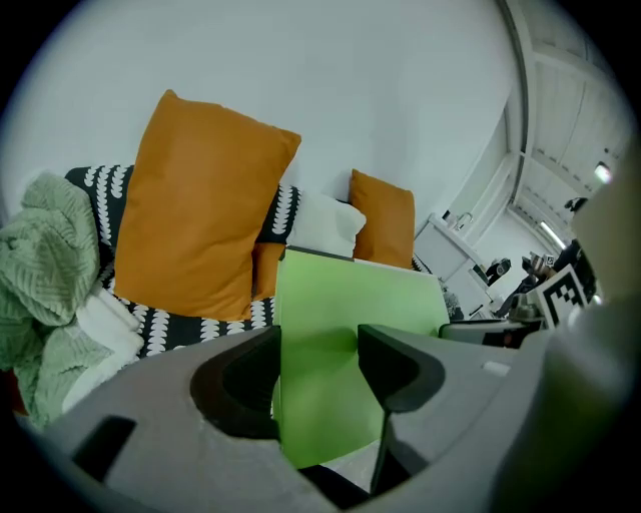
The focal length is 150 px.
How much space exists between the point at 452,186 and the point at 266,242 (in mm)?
1393

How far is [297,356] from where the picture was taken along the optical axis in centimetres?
8.3

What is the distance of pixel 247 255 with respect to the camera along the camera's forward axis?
33.9cm

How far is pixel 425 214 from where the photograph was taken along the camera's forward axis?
0.992 metres

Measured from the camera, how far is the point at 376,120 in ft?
1.411

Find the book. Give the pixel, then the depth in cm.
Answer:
[341,300], 10.4 cm

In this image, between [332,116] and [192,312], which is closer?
[192,312]

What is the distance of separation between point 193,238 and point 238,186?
0.436 ft

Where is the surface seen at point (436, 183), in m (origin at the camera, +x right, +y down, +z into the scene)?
(0.774, -0.473, 0.806)

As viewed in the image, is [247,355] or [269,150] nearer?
[247,355]

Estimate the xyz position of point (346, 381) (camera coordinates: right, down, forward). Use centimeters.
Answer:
(1.8, 8.6, 8.4)

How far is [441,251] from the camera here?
97.2 centimetres

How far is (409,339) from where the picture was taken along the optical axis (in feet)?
0.207

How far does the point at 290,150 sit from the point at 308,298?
0.376 meters

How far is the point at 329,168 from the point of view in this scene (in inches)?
20.07

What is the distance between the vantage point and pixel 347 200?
0.637 m

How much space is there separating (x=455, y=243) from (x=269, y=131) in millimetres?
1272

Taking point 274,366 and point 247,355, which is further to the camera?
point 274,366
